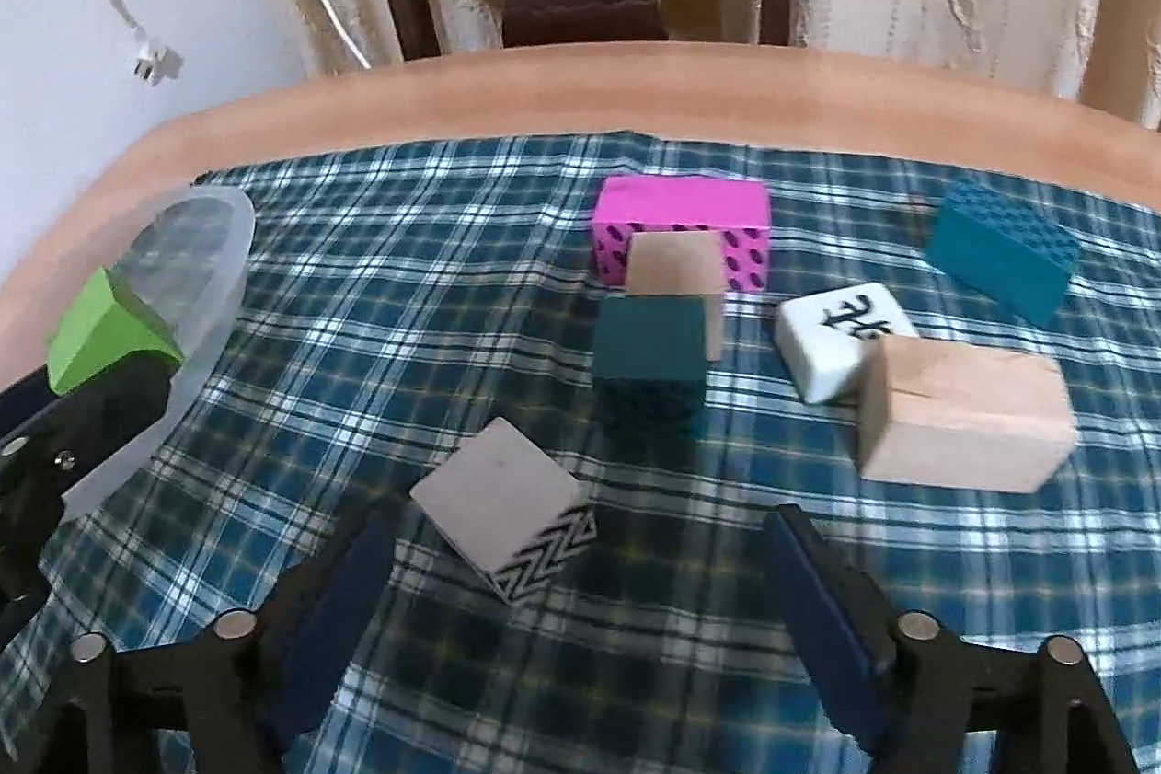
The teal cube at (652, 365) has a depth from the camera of 5.5 inches.
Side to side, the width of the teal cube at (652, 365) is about 1.1 inches.
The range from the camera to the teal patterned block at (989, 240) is 6.4 inches.
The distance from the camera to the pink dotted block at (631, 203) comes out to 7.4 inches.
